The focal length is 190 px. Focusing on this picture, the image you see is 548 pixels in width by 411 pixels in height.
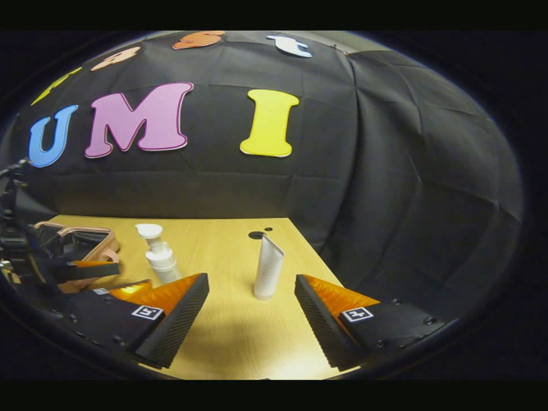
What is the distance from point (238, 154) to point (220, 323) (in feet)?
1.655

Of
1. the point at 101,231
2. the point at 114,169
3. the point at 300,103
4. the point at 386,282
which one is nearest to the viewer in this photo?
the point at 101,231

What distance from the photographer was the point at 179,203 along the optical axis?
550 mm

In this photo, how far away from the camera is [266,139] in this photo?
53.9cm

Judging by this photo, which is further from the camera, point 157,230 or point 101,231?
point 101,231

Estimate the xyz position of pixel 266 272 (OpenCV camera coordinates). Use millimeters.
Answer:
(-9, 119, 264)

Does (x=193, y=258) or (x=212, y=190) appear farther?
(x=212, y=190)

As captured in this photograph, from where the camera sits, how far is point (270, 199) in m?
0.648

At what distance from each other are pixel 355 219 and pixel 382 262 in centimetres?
25.6

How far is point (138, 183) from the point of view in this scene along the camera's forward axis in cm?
45.8

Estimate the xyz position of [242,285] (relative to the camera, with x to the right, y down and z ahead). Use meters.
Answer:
(-0.060, 0.186, 0.331)

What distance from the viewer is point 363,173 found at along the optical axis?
0.684 metres

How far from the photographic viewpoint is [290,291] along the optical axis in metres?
0.331

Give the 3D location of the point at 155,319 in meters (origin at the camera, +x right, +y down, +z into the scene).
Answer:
(-0.053, 0.062, 0.054)

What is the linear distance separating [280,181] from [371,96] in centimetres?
62.8

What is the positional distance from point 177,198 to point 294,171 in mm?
417

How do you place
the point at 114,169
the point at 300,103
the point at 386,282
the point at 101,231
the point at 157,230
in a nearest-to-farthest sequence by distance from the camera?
the point at 157,230
the point at 101,231
the point at 114,169
the point at 300,103
the point at 386,282

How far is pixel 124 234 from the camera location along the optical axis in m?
0.420

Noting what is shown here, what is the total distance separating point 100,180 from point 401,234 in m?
1.149

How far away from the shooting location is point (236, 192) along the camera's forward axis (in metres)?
0.594

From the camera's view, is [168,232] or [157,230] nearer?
[157,230]

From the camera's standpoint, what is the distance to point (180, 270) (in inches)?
13.32

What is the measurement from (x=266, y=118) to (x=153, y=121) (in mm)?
351
